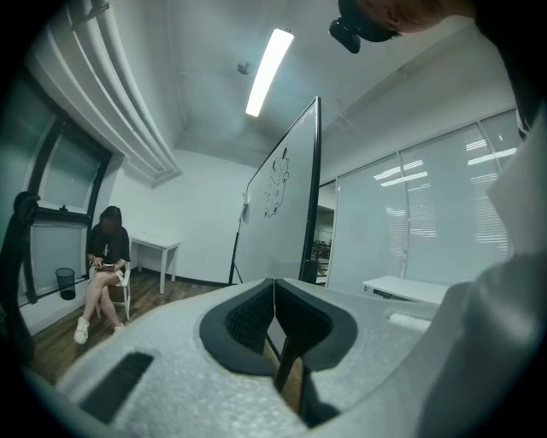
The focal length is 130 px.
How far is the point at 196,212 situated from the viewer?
2.234 metres

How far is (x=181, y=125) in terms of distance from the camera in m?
2.091

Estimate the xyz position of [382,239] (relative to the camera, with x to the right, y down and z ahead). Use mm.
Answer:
(1400, 298, 1360)

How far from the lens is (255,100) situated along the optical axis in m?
1.398

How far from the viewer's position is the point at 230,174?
2.515 meters

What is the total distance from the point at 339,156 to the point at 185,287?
12.517 ft

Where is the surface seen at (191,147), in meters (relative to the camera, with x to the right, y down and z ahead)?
(-1.753, -1.492, 2.318)

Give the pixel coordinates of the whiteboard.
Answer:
(278, 205)

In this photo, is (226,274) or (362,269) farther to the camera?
(226,274)

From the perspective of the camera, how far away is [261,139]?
2884mm

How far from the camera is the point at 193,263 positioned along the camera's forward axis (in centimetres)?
214.3

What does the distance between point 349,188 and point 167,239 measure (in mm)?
3280

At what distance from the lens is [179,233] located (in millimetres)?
2092

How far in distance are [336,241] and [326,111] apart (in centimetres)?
238.8

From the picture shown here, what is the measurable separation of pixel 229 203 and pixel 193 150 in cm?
143.4

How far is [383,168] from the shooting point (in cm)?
146.5

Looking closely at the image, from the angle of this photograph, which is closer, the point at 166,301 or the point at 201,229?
the point at 166,301
